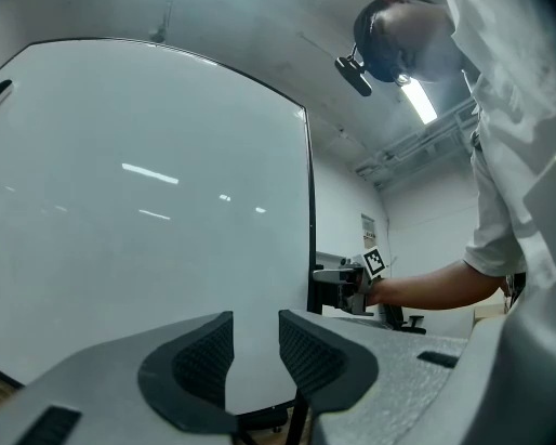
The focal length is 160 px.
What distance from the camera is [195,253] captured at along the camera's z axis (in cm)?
26.1

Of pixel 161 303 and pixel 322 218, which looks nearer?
pixel 161 303

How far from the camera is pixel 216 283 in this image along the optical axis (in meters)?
0.263

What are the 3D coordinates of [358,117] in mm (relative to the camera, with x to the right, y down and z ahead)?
(1206, -1530, 2110)

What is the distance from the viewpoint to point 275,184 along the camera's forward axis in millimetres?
378

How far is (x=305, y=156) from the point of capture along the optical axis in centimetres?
46.1

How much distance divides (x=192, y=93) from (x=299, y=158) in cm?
33.2

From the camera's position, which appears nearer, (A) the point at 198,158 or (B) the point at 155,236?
(B) the point at 155,236

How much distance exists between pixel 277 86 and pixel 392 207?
2.870m

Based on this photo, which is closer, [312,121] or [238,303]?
[238,303]

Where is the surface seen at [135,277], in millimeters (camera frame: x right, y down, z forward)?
(-230, 89, 199)

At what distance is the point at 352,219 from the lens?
2.380m

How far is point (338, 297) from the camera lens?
1.191 ft

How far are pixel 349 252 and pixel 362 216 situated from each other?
791 millimetres

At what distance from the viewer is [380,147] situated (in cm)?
252.8

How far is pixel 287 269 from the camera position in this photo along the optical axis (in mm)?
333

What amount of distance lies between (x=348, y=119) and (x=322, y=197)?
4.173ft

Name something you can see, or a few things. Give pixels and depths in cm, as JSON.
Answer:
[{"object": "whiteboard", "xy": [122, 195], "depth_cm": 21.0}]
